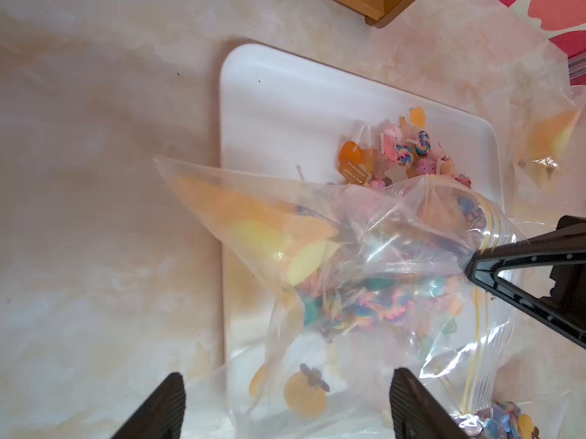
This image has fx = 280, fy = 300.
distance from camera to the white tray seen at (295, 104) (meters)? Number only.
0.238
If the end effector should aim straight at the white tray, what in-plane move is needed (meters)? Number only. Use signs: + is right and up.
0.010, 0.064
